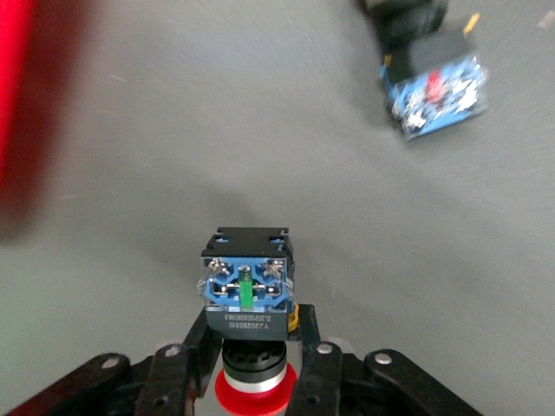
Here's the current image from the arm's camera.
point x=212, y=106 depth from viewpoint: 17.9 cm.
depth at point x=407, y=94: 14.3 cm.
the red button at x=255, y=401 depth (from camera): 13.4 cm.
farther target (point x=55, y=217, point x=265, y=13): Point x=55, y=217.
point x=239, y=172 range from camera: 18.9 cm.
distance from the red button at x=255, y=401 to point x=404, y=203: 12.2 cm.
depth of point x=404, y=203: 18.2 cm.
